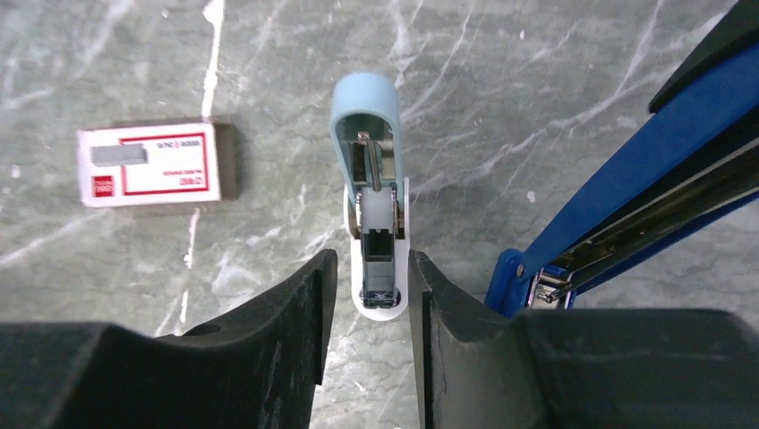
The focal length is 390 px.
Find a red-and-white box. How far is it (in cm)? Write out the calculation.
Pixel: (146, 164)
Endpoints: (79, 169), (233, 160)
Size in the image = √((233 - 79)² + (169 - 160)²) = 154 px
Real size ≈ 7.2 cm
Distance from the camera = focal length · real size / size in the image = 390 · 7.2 / 154 = 18.2 cm
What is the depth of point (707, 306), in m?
0.176
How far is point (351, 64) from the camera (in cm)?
18.6
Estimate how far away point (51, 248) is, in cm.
20.1
